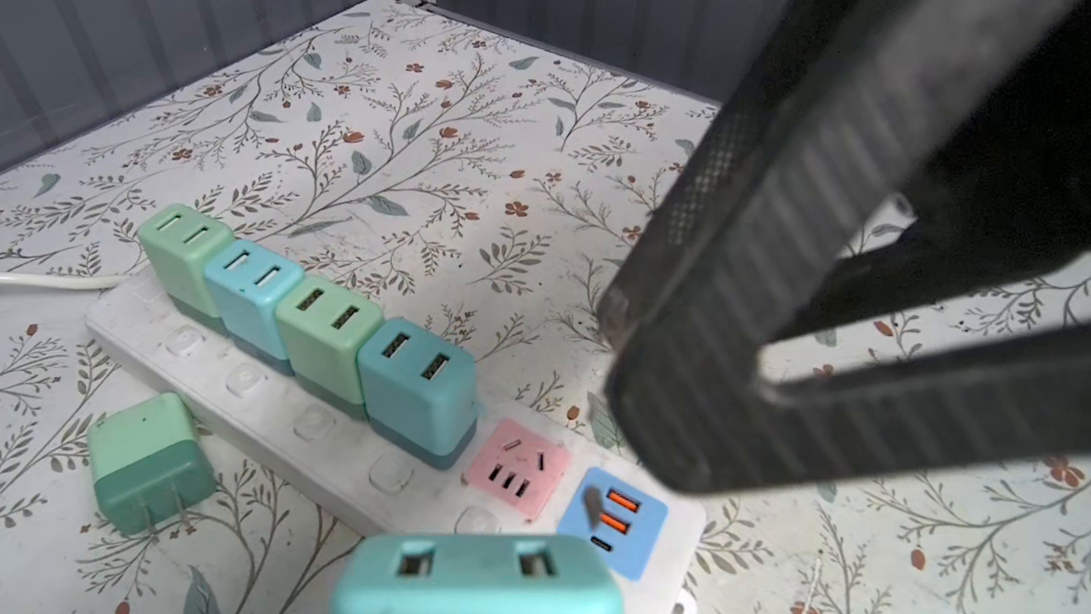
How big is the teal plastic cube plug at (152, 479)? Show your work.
Real span ≈ 5.1 cm
Edge pixels: (123, 410), (168, 518)
Span in pixels = √((168 − 123)² + (518 − 410)²) = 117 px
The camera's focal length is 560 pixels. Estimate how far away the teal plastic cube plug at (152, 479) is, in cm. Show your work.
Depth = focal length × real span / span in pixels = 560 × 5.1 / 117 = 24.4 cm
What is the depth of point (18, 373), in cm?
29.6
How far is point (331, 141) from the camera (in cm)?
42.9
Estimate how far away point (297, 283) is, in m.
0.230
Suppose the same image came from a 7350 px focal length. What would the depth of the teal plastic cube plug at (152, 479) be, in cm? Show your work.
Depth = focal length × real span / span in pixels = 7350 × 5.1 / 117 = 320.4 cm
